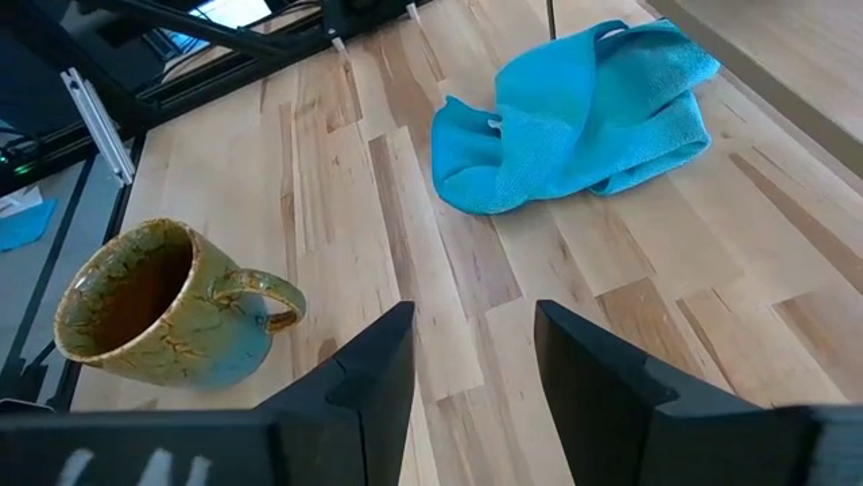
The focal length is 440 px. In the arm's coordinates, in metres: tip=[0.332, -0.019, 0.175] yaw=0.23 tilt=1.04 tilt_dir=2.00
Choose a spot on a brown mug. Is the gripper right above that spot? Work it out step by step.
Brown mug: pixel (149, 304)
Where the gripper would land: (559, 464)
Offset right in the image: about -0.275 m
Offset up in the image: about 0.109 m
Image right, in the arm's axes = (cos(yaw), sin(yaw)) = (cos(0.23), sin(0.23)) = (0.974, 0.228)
Image up, in the arm's axes = (-sin(yaw), cos(yaw)) = (-0.228, 0.974)
Move = offset right * image right + offset up * image up = -0.275 * (0.974, 0.228) + 0.109 * (-0.228, 0.974) = (-0.293, 0.043) m
New position = tip + move = (0.332, -0.019) + (-0.293, 0.043) = (0.039, 0.024) m
Length of the move = sqrt((-0.293)^2 + 0.043^2) = 0.296 m
Lined up (within 0.02 m)? 0.296 >= 0.02, so no
